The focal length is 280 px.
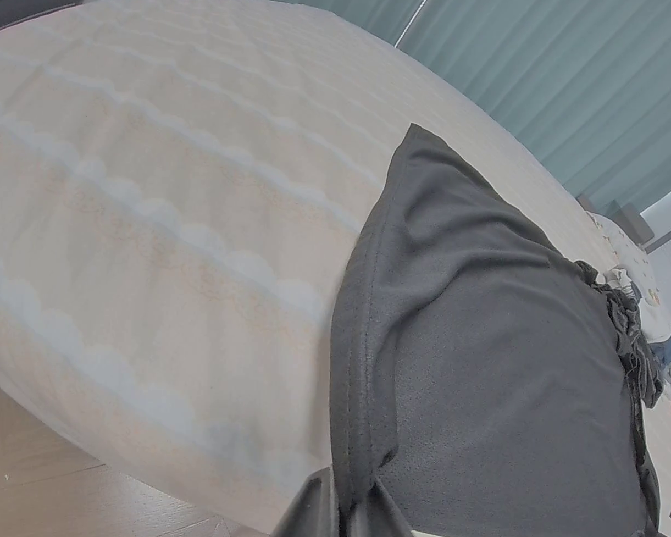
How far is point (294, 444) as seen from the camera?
0.330 feet

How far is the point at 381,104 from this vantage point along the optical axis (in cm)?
39.2

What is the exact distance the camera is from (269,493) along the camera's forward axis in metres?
0.090

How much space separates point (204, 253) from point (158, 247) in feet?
0.073

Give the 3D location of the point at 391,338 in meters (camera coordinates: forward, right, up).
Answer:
(0.138, 0.028, -0.035)

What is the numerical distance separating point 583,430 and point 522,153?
3.398 ft

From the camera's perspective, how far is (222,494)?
0.290 ft

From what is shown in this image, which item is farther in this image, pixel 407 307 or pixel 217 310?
pixel 407 307

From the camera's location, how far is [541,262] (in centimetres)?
32.4

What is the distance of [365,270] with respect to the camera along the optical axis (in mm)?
148

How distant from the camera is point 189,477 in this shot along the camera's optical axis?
8.6 centimetres

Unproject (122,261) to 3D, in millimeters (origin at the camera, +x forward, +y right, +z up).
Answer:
(113, -96, 7)

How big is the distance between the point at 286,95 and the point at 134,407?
300 millimetres

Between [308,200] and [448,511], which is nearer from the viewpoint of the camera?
[448,511]

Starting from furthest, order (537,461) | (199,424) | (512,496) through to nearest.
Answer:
(537,461), (512,496), (199,424)

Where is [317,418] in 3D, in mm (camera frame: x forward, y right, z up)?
(110, -8, -63)

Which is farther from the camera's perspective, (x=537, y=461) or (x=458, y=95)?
(x=458, y=95)

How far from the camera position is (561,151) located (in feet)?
4.254

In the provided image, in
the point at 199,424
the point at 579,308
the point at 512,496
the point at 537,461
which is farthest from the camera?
the point at 579,308

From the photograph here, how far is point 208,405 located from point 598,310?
55.2 centimetres

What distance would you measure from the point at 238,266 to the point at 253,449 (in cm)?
8.5

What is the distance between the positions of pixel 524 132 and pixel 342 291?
173.0 cm

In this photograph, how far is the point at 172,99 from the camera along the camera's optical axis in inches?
7.91
